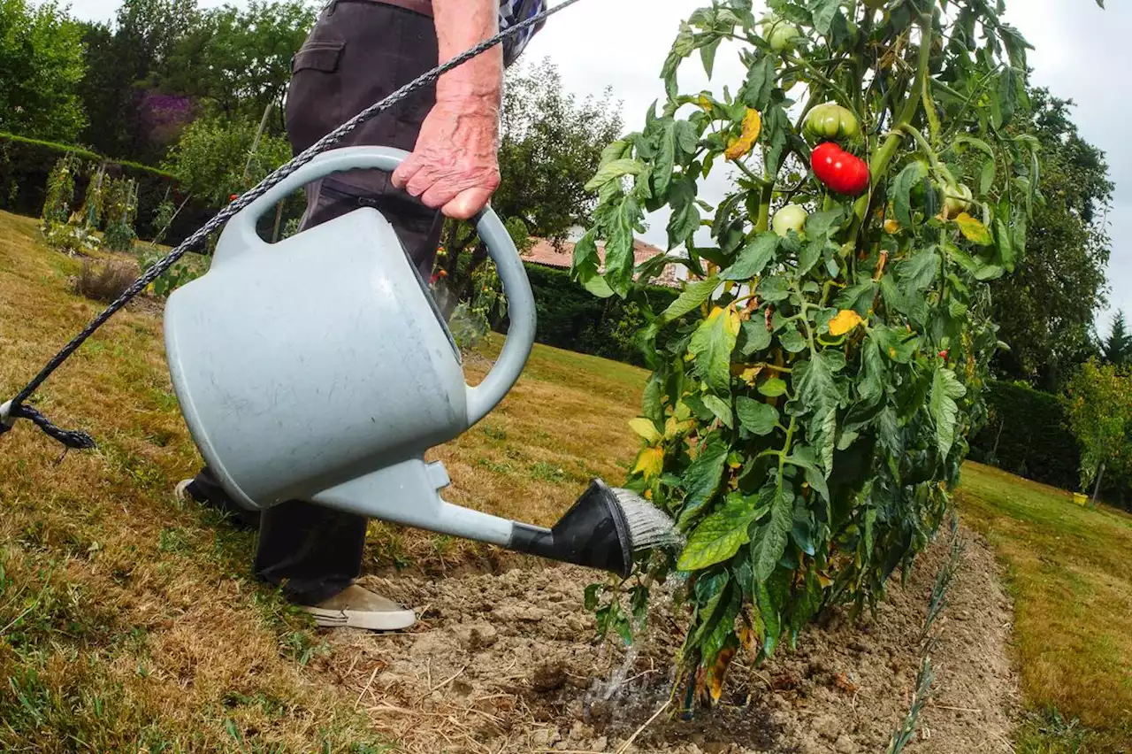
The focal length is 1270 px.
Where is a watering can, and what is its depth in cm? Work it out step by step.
Pixel: (358, 377)
Edges: (205, 275), (630, 560)
Size in the image = √((630 − 205)² + (560 − 275)²) = 512 px
Actual size ≈ 52.5 cm
Distance = focal length × actual size / size in the image = 1270 × 52.5 / 512 = 130.2 cm
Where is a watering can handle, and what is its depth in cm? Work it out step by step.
Pixel: (485, 230)
Edges: (294, 171), (532, 341)
Size in the image = √((532 − 294)² + (341 − 171)²) = 292 px
Actual size ≈ 31.6 cm
Distance = focal length × actual size / size in the image = 1270 × 31.6 / 292 = 137.4 cm
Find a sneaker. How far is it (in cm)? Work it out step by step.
Pixel: (360, 611)
Edges: (300, 606), (416, 616)
Size in the image = √((416 − 300)² + (616 − 606)²) = 116 px
Actual size ≈ 16.3 cm
Distance = focal length × actual size / size in the image = 1270 × 16.3 / 116 = 178.5 cm
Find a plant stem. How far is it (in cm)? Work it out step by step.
Pixel: (902, 120)
Edges: (855, 234), (929, 19)
Size in the image = √((929 − 855)² + (234 − 19)²) = 227 px
Actual size ≈ 26.5 cm
Distance = focal length × actual size / size in the image = 1270 × 26.5 / 227 = 148.3 cm
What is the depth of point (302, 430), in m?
1.290
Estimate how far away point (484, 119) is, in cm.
147.2
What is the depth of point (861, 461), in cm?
146.6
